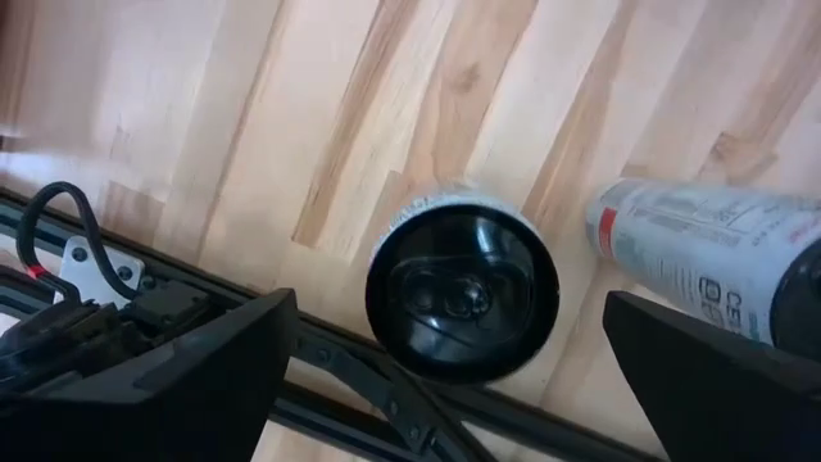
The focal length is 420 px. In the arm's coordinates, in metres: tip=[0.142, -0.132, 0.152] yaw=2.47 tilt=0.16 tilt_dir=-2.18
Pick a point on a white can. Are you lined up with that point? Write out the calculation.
White can: at (708, 241)
Where the gripper would land: (450, 298)
Error right in the image ≈ 0.093 m
Error up in the image ≈ 0.010 m
Image right, in the arm's axes = (cos(yaw), sin(yaw)) = (cos(2.47), sin(2.47)) = (-0.783, 0.622)
Image up, in the arm's axes = (-sin(yaw), cos(yaw)) = (-0.622, -0.783)
Move = error right * image right + error up * image up = 0.093 * (-0.783, 0.622) + 0.010 * (-0.622, -0.783) = (-0.079, 0.050) m
Target = tip + move = (0.142, -0.132) + (-0.079, 0.050) = (0.063, -0.082) m
Length of the move = sqrt((-0.079)^2 + 0.050^2) = 0.093 m
Lined up (within 0.02 m)? 0.093 >= 0.02, so no
